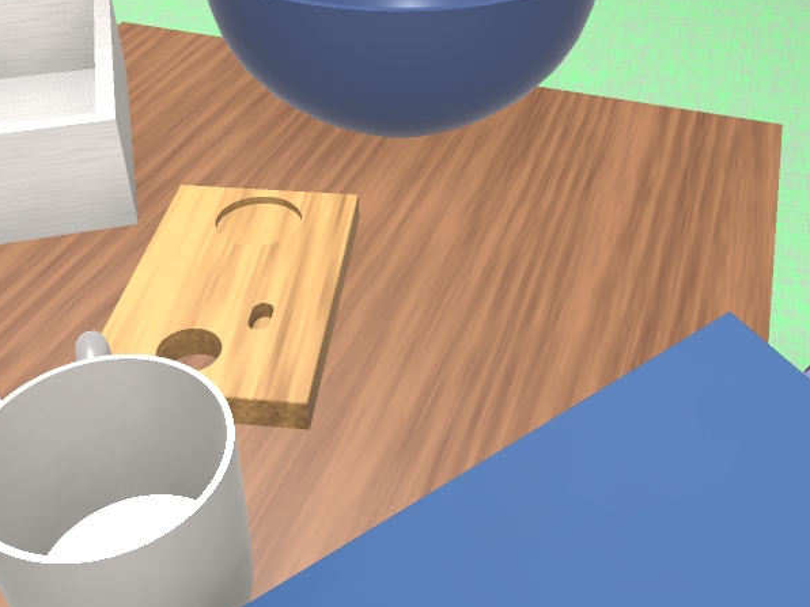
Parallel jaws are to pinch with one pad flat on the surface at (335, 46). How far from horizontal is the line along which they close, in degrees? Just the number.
6
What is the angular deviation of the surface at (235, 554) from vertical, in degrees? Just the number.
1
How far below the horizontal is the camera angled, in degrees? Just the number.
40
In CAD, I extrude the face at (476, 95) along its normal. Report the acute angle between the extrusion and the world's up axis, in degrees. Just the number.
63
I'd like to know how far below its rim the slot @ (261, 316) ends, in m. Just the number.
0.008
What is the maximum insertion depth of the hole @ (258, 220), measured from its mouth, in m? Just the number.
0.004
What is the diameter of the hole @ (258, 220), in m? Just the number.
0.040
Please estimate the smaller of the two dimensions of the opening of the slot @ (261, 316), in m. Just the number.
0.009
